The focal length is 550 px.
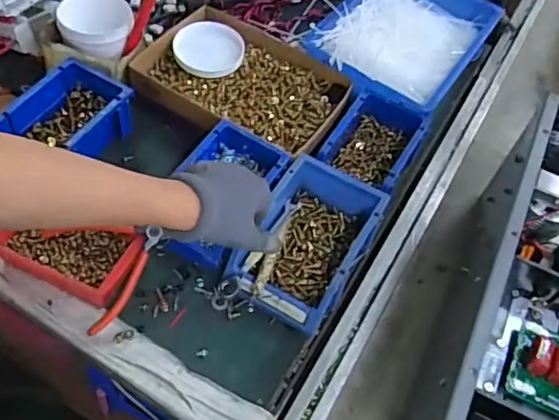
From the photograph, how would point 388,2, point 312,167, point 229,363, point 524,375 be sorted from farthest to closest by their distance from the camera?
point 388,2
point 312,167
point 229,363
point 524,375

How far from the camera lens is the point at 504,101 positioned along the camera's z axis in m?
0.901

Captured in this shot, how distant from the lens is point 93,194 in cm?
43.2

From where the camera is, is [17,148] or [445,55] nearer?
[17,148]

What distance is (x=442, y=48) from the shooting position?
2.719 ft

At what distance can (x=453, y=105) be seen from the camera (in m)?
0.866

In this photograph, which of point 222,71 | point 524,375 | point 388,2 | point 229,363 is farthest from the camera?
point 388,2

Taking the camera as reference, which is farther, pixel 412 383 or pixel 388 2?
pixel 388 2

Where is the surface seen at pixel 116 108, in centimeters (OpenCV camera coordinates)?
(-20.1, -12.5, 67.5)

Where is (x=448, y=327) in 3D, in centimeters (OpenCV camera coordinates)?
(20.5, 14.1, 66.0)

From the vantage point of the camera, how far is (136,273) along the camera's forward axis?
59.0 cm

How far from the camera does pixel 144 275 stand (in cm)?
62.8

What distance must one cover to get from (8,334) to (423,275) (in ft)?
2.324

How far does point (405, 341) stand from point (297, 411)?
15.4cm

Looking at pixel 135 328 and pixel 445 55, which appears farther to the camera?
pixel 445 55

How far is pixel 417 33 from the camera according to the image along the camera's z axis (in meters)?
0.852

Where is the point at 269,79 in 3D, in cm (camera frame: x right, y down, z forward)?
(-1.5, -18.6, 77.7)

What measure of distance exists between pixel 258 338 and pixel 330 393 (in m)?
0.101

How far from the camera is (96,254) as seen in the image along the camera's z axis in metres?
0.617

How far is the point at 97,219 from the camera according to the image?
44.0 cm

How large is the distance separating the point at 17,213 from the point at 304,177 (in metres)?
0.347

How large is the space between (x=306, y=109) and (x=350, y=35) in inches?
5.62

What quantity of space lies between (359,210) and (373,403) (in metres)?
0.225
